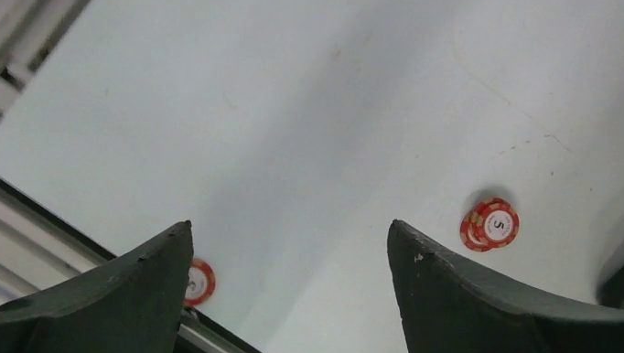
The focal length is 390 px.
Find the distance between the point at column 199, row 55 and the camera. Roughly is fine. Write numbers in words. thirty-one centimetres
Find the real distance, not the image one, between the point at column 579, row 271 and the point at column 43, row 276. Roughly is fine. Write numbers in words. forty-seven centimetres
The point at column 579, row 271 or the point at column 72, row 136: which one is farther away from the camera? the point at column 579, row 271
What's the depth of the point at column 98, row 58 in this frame? Roughly is fine. Write numbers in words. twenty-nine centimetres
How far is the point at column 424, row 103 from the point at column 98, row 58? Roughly is fine. Write numbers in words. twenty-seven centimetres
The point at column 92, row 335 nearer to the lens than the point at column 43, row 276? Write 1 for yes and 0 for no. 1
